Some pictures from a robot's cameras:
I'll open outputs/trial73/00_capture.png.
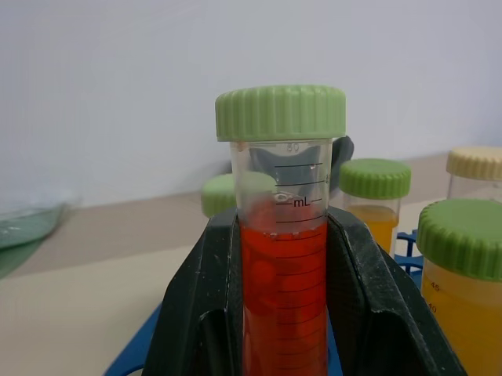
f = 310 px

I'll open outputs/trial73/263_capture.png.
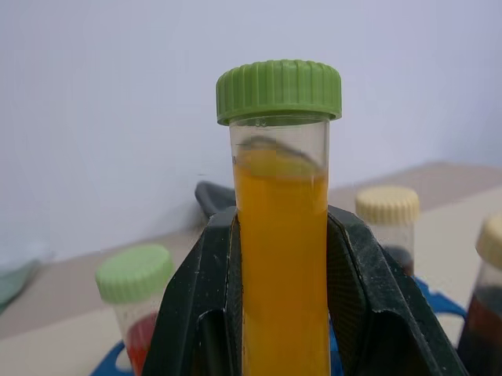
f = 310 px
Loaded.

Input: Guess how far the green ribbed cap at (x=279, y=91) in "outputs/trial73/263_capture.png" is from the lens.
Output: 6.7 cm.
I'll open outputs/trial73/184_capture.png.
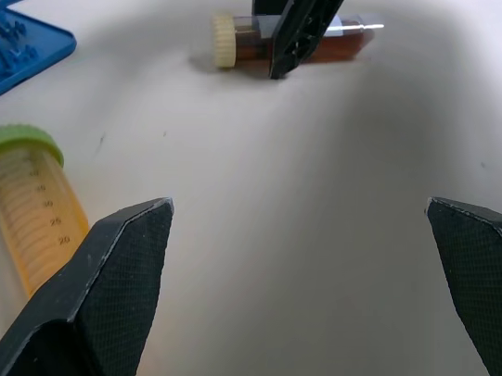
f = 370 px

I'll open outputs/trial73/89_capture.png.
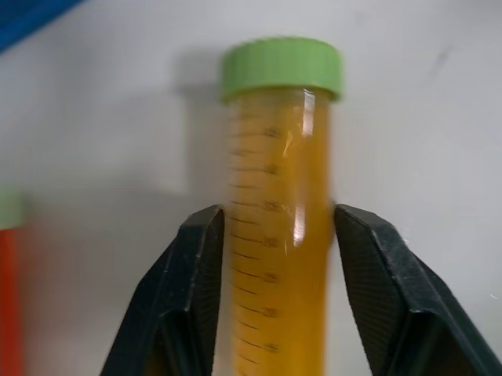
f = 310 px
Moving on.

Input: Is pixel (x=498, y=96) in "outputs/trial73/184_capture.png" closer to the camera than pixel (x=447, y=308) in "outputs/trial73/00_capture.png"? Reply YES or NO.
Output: NO.
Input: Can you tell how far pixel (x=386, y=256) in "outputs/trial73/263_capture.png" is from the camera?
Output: 6.5 cm.
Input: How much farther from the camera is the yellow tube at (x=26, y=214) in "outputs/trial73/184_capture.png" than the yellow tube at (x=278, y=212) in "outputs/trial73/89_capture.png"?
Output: 5.2 cm.
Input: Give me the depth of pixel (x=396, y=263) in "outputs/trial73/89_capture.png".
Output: 6.7 cm.
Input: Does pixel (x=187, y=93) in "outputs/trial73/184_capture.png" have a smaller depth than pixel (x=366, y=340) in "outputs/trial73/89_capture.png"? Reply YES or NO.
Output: NO.
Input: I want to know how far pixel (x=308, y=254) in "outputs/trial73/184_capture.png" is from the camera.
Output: 15.2 cm.
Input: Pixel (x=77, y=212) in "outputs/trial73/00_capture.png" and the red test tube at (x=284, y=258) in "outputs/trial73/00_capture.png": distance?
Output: 47.0 cm.
